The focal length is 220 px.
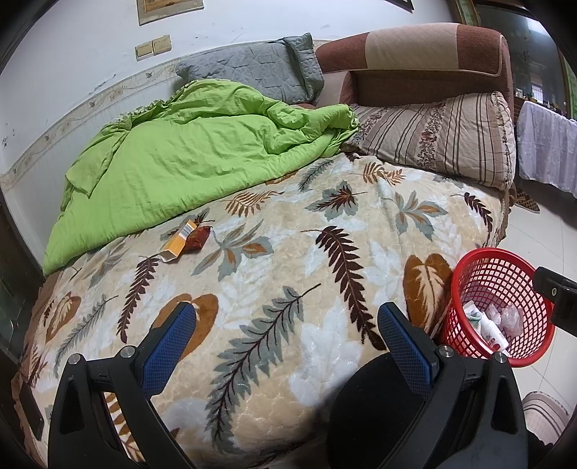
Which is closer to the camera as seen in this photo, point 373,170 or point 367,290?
point 367,290

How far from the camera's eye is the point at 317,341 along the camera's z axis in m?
0.23

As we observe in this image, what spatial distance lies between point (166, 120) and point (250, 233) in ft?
2.30

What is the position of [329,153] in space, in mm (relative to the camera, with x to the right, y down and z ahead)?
(146, -307, 731)

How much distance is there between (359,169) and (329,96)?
55.3cm

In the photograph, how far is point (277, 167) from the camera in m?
0.66

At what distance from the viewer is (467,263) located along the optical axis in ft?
0.83

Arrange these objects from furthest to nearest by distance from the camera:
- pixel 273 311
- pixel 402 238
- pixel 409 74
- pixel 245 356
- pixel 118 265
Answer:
pixel 409 74, pixel 118 265, pixel 402 238, pixel 273 311, pixel 245 356

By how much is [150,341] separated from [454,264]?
14.88 inches

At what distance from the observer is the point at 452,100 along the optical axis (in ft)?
1.57

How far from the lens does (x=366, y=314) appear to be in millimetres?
248

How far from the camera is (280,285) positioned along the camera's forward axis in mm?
305

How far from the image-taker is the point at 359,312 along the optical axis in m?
0.25

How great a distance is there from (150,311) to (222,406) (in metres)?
0.20

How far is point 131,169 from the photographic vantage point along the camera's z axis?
0.55 m

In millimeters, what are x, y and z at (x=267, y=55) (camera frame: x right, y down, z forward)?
(-90, -843, 745)

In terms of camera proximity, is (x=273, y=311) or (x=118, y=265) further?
(x=118, y=265)

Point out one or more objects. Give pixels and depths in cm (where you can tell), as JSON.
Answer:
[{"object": "orange carton", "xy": [179, 241], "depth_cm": 41.0}, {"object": "dark red wrapper", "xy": [197, 237], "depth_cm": 41.9}, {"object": "brown padded headboard", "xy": [414, 54]}, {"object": "green quilt", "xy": [187, 151], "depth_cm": 63.6}, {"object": "grey pillow", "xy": [252, 68], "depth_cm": 74.6}, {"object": "striped pillow", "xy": [439, 137], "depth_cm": 48.0}]
